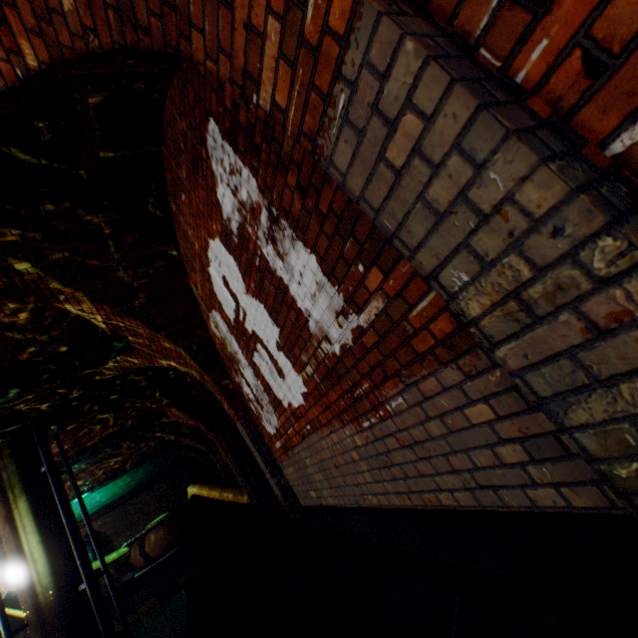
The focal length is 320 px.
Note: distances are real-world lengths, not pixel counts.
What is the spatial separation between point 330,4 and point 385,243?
0.78m

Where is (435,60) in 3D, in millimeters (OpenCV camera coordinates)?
(278, -619, 763)

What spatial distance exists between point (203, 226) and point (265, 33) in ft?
7.91

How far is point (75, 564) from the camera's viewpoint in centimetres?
558

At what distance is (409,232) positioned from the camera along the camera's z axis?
1.01m

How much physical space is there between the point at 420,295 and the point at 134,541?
1593 centimetres

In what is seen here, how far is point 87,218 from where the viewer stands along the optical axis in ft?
11.9

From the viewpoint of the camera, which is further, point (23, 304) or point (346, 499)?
point (23, 304)

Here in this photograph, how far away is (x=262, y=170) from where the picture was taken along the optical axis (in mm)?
1949

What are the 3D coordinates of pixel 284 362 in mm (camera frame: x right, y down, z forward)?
(-318, 400, 2945)

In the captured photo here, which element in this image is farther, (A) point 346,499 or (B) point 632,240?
(A) point 346,499

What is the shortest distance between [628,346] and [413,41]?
86 centimetres

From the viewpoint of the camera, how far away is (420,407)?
5.30 feet

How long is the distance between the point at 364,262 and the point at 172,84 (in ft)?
7.63

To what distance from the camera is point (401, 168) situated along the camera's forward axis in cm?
94

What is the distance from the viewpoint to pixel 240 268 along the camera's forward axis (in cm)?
291

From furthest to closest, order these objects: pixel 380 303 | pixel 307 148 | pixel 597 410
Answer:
pixel 380 303
pixel 307 148
pixel 597 410

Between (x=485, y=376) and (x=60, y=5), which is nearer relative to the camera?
(x=485, y=376)

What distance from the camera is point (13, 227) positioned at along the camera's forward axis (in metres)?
3.25

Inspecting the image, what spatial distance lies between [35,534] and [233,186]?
7086 millimetres

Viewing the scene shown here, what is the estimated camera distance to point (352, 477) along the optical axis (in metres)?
2.70

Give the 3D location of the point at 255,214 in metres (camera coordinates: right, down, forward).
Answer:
(-0.45, -0.74, 2.25)

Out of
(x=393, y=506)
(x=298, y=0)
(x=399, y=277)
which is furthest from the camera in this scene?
(x=393, y=506)
